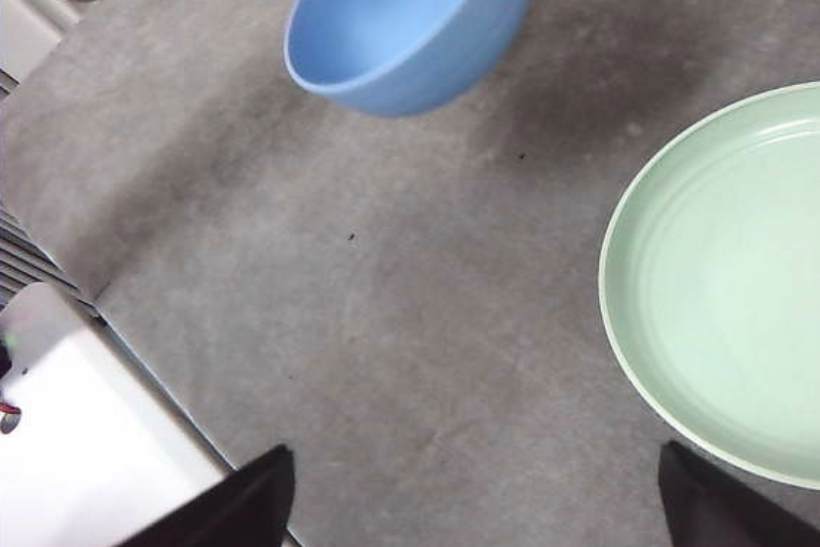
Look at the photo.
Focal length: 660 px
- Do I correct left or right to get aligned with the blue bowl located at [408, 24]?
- left
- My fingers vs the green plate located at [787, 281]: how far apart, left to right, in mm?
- right: 148mm
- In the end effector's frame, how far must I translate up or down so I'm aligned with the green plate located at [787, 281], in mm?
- down: 31mm
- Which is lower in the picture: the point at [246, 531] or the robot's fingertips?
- the point at [246, 531]
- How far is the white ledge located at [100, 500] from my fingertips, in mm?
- 384mm
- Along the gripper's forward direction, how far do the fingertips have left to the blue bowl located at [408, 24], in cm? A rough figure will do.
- 30cm
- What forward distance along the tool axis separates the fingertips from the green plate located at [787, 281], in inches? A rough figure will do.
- 8in
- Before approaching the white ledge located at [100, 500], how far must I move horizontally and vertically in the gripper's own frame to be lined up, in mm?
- left: 235mm, down: 190mm
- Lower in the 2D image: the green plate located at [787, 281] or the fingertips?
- the fingertips
